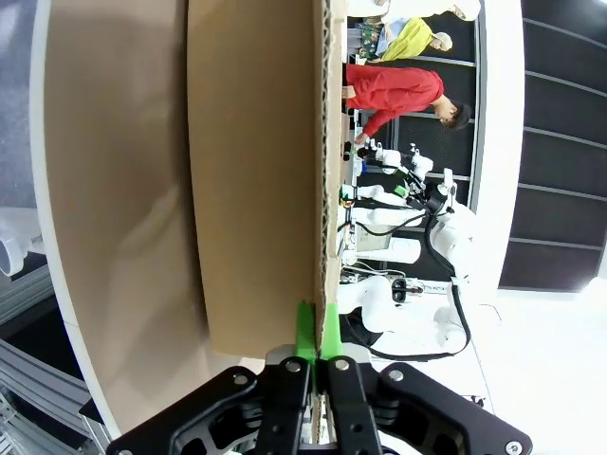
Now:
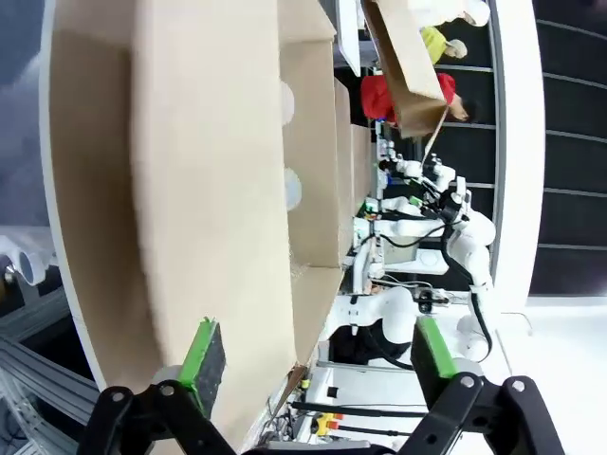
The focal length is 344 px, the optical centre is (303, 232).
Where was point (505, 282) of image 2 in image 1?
[476, 274]
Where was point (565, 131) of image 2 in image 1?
[543, 129]
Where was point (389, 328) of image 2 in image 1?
[368, 317]
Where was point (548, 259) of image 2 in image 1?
[519, 253]
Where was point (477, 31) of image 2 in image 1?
[465, 26]
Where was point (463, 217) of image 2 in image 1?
[448, 209]
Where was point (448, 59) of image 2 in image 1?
[432, 51]
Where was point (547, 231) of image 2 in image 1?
[519, 226]
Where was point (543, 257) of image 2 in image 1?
[514, 251]
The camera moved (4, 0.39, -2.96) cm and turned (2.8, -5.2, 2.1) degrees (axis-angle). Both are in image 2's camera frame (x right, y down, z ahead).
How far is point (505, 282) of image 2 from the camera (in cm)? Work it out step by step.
Same point in image 1: (476, 274)
Lens distortion: too large to triangulate
Estimated depth ≈ 473.1 cm
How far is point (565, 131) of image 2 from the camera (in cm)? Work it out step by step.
Same point in image 1: (543, 129)
Lens distortion: too large to triangulate
Estimated depth ≈ 381.0 cm
